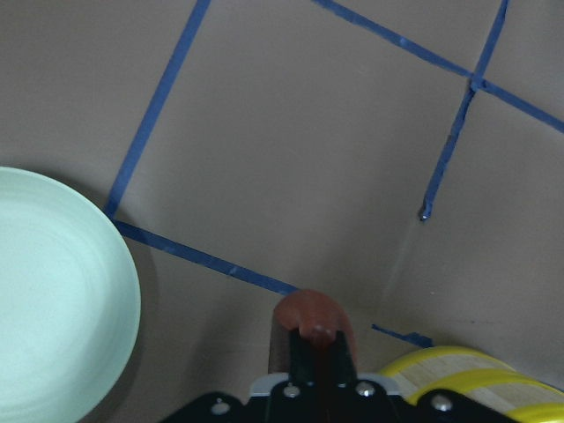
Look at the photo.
Query: Compared with the point at (538, 378), is the point at (250, 290) closer to the camera? Yes or no?
Result: Yes
Query: Estimate the camera's range to the point at (512, 263). Measure in millimetres.
Result: 383
Query: How far away from the viewer does the point at (315, 351) sit? Measure in millimetres.
Result: 146
Query: From where the camera is, is the point at (342, 319) the more distant one compared to the point at (208, 179)? Yes or no?
Result: No
Query: Can you estimate how far the point at (285, 14) is from the point at (512, 263)? Measure in millimetres.
Result: 304
Query: Does the point at (285, 14) fall at a range of less than 190 millimeters from the camera? Yes or no?
Result: No
Query: Calculate the distance from the point at (208, 179) to the point at (342, 319). Measure in millimetres.
Result: 202
